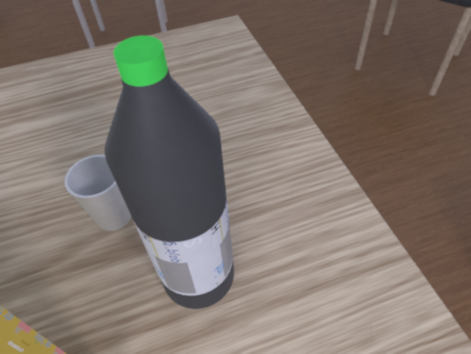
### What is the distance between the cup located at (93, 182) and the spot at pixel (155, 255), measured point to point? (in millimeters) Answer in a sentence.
My estimate is 195 millimetres.

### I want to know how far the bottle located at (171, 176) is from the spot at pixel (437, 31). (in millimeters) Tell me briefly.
About 2402 millimetres apart.

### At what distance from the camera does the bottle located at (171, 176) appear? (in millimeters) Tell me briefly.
About 268 millimetres.

